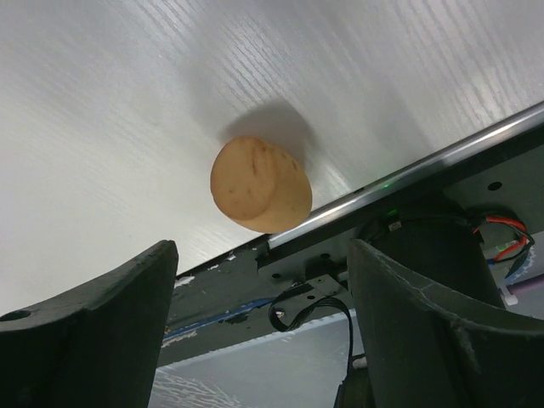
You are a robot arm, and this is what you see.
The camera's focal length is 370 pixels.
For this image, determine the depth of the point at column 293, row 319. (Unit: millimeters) 263 millimeters, roughly.
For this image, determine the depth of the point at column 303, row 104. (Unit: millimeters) 159 millimeters, roughly.
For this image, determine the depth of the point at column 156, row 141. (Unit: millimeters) 177 millimeters, roughly.
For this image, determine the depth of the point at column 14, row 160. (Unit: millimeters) 189 millimeters, roughly.
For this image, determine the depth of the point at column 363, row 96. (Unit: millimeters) 156 millimeters, roughly.
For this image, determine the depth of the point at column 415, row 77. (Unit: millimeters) 148 millimeters, roughly.
